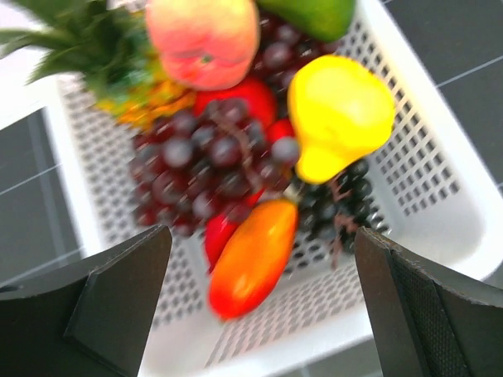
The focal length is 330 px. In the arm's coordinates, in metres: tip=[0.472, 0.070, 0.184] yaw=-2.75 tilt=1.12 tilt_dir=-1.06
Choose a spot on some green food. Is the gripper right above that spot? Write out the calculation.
Green food: at (325, 20)
Going straight down, the gripper lands at: (303, 256)
Offset right in the picture ≈ 0.032 m
Offset up in the picture ≈ 0.153 m
Picture right, in the arm's axes = (cos(yaw), sin(yaw)) = (cos(-2.75), sin(-2.75)) = (-0.924, -0.382)
Picture up, in the arm's axes = (-sin(yaw), cos(yaw)) = (0.382, -0.924)
Move = offset right * picture right + offset up * picture up = 0.032 * (-0.924, -0.382) + 0.153 * (0.382, -0.924) = (0.029, -0.154) m
Goal = tip + move = (0.472, 0.070) + (0.029, -0.154) = (0.501, -0.084) m
Length of the move = sqrt(0.029^2 + (-0.154)^2) = 0.157 m
Lined up (within 0.02 m)? 0.157 >= 0.02, so no
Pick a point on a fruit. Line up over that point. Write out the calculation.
Fruit: at (205, 39)
Going straight down, the gripper lands at: (303, 256)
Offset right in the picture ≈ -0.045 m
Offset up in the picture ≈ 0.132 m
Picture right, in the arm's axes = (cos(yaw), sin(yaw)) = (cos(-2.75), sin(-2.75)) = (-0.924, -0.382)
Picture up, in the arm's axes = (-sin(yaw), cos(yaw)) = (0.382, -0.924)
Move = offset right * picture right + offset up * picture up = -0.045 * (-0.924, -0.382) + 0.132 * (0.382, -0.924) = (0.092, -0.105) m
Goal = tip + move = (0.472, 0.070) + (0.092, -0.105) = (0.564, -0.035) m
Length of the move = sqrt(0.092^2 + (-0.105)^2) = 0.140 m
Lined up already (within 0.02 m)? 0.140 >= 0.02, so no
